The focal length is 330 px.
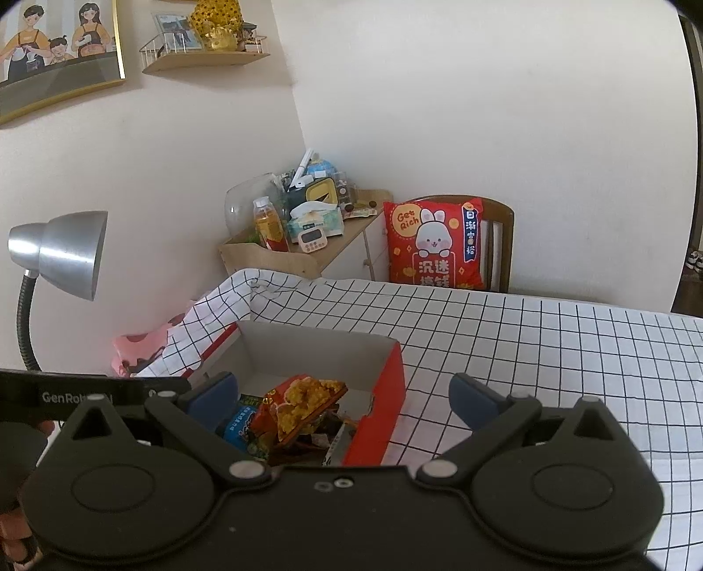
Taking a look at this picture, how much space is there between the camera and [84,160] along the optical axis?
20.66 inches

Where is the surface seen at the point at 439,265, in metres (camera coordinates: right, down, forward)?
(0.328, -0.118, 1.116)

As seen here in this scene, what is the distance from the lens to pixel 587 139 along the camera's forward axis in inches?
30.65

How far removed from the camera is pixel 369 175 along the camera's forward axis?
1.239 m

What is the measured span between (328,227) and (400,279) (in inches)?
15.15

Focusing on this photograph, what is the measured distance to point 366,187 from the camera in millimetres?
1273

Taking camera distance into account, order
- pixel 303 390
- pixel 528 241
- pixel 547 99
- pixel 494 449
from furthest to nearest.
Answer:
pixel 528 241 → pixel 547 99 → pixel 303 390 → pixel 494 449

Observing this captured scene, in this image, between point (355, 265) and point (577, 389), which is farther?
point (355, 265)

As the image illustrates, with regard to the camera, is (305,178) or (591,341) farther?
(305,178)

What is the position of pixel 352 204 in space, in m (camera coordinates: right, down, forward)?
(0.026, -0.363, 1.216)

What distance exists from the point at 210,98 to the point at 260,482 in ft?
3.544

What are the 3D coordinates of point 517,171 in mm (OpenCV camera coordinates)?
(603, -449, 971)

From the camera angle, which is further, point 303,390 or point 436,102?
point 436,102

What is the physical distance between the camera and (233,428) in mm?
370

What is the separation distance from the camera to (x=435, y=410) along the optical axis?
16.63 inches

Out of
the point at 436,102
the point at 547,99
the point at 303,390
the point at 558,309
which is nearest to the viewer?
the point at 303,390

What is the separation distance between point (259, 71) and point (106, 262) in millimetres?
861

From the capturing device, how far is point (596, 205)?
2.885ft

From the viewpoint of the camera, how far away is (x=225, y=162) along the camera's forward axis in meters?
0.915

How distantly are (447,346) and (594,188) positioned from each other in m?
0.909

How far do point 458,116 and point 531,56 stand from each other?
36.3 centimetres

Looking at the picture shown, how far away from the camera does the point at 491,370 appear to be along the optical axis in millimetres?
458

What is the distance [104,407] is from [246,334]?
18.45 inches
